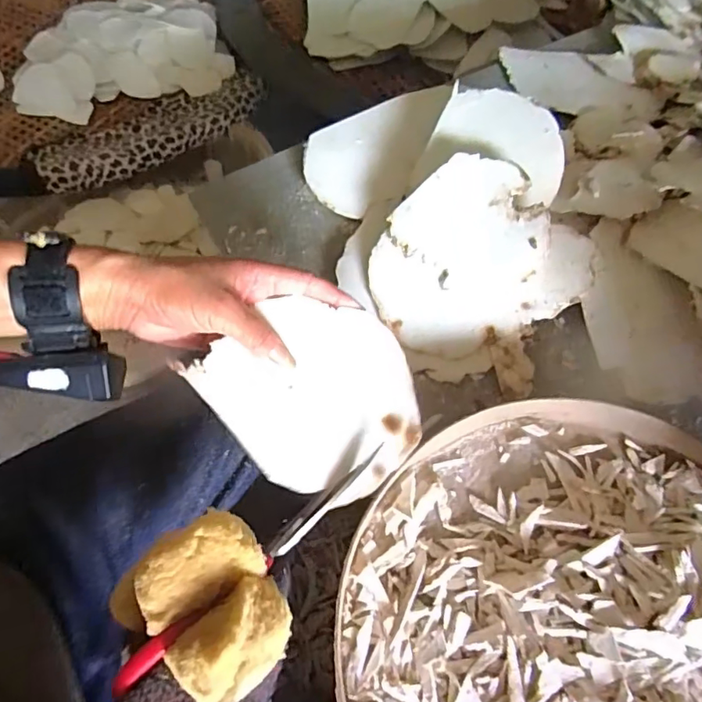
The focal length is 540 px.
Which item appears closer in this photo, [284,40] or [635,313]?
[635,313]

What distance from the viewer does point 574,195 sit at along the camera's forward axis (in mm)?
475

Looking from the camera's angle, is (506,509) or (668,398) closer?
(506,509)

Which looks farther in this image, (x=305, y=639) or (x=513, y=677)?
(x=305, y=639)

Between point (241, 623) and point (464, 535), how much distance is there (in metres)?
0.187

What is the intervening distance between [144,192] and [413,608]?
2.811ft

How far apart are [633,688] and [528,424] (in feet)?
0.565

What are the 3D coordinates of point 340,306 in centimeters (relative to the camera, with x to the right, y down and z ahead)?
(-0.7, -3.1, 37.1)

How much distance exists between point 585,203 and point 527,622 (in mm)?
344

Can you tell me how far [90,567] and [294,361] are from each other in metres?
0.212

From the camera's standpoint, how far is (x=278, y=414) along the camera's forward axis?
1.112 feet

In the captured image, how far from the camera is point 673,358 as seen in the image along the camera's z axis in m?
0.430

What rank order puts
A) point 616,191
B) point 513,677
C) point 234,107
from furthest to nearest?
point 234,107
point 616,191
point 513,677

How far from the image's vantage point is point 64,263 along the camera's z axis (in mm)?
305

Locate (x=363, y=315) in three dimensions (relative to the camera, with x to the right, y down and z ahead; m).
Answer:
(0.009, -0.025, 0.371)

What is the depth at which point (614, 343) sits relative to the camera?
0.445 meters

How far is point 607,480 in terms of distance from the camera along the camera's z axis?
38.6 centimetres

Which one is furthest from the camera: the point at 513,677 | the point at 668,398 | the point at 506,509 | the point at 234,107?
the point at 234,107

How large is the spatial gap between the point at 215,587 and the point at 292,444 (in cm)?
10.0

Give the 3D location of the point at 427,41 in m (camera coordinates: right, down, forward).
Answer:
(0.137, -0.555, 0.962)

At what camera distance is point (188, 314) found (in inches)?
12.76

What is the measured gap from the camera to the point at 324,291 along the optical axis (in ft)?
1.207

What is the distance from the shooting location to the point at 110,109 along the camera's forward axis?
993mm
